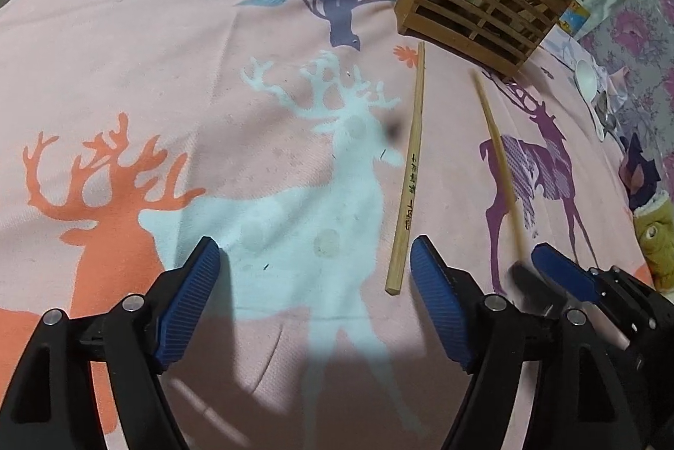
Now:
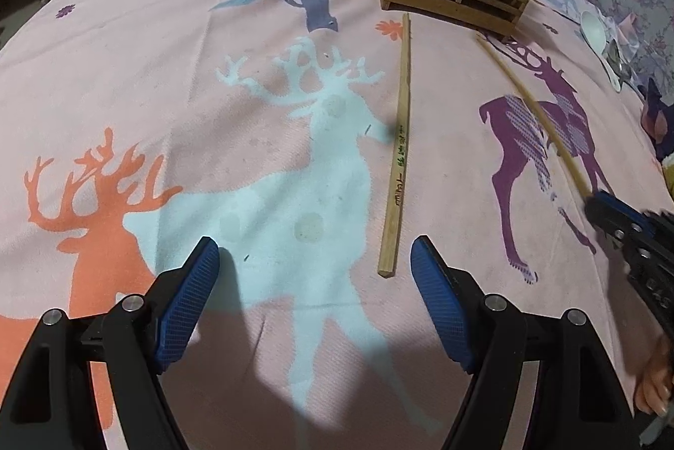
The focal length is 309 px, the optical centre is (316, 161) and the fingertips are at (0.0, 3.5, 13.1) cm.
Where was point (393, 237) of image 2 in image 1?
[401, 260]
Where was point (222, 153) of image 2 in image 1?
[246, 159]
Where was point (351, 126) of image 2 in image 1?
[368, 149]
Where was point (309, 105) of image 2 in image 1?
[331, 122]
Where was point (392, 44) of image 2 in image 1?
[407, 72]
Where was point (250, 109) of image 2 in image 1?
[276, 118]
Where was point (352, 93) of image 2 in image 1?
[371, 116]
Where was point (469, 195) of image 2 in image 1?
[465, 226]
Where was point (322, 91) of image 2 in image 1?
[344, 109]
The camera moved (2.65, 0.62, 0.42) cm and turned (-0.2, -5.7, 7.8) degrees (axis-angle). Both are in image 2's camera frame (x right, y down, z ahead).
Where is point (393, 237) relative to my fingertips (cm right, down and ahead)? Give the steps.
Same point in image 1: (401, 260)
Lens distortion: small
Without the rotation = (401, 260) rotated by (0.2, 5.7, -7.8) degrees = (448, 247)
Parallax in x = 448 - 393 = 55 px
Pixels from centre = 448 - 316 = 132 px
Depth = (focal length * move right - pixels from centre * move ahead) / parallax = (309 * 2.65 - 132 * 0.42) / 55 = (818.85 - 55.44) / 55 = 763.41 / 55 = 13.9 cm
Right of the camera ≈ 3.6 cm
Down from the camera ≈ 3.6 cm
Offset = (right, down, depth) - fingertips = (3.6, 3.6, 13.9) - (0.0, 3.5, 13.1) = (3.6, 0.1, 0.8) cm
Would the fingertips close on that exact spot? maybe
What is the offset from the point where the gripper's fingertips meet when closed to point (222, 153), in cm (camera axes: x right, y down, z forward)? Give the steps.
Same point in image 1: (246, 159)
Lens distortion: small
Without the rotation = (246, 159) rotated by (0.2, 5.7, -7.8) degrees = (278, 165)
Parallax in x = 278 - 222 = 56 px
Pixels from centre = 278 - 316 = -38 px
Depth = (focal length * move right - pixels from centre * move ahead) / parallax = (309 * 2.65 - (-38) * 0.42) / 56 = (818.85 - (-15.96)) / 56 = 834.81 / 56 = 14.9 cm
Right of the camera ≈ -4.7 cm
Down from the camera ≈ -0.4 cm
Offset = (right, down, depth) - fingertips = (-4.7, -0.4, 14.9) - (0.0, 3.5, 13.1) = (-4.7, -3.9, 1.8) cm
Would the fingertips close on that exact spot? no
